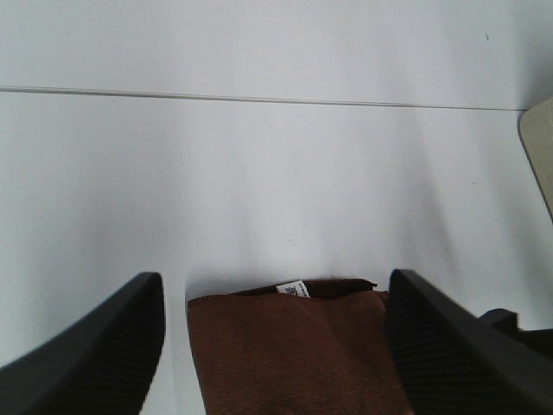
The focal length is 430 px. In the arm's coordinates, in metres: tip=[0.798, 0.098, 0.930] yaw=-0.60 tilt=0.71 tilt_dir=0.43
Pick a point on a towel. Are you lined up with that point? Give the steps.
Towel: pixel (294, 354)
Going straight down, the gripper lands at: (150, 292)
Gap right in the image ≈ 0.097 m
Gap up in the image ≈ -0.040 m
Image right, in the arm's axes = (cos(yaw), sin(yaw)) = (cos(-0.60), sin(-0.60)) = (0.825, -0.565)
Image up, in the arm's axes = (-sin(yaw), cos(yaw)) = (0.565, 0.825)
Move = gap right * image right + gap up * image up = 0.097 * (0.825, -0.565) + (-0.040) * (0.565, 0.825) = (0.057, -0.088) m
Goal = tip + move = (0.798, 0.098) + (0.057, -0.088) = (0.855, 0.010) m
Length of the move = sqrt(0.057^2 + (-0.088)^2) = 0.105 m
Lined up (within 0.02 m)? 0.105 >= 0.02, so no
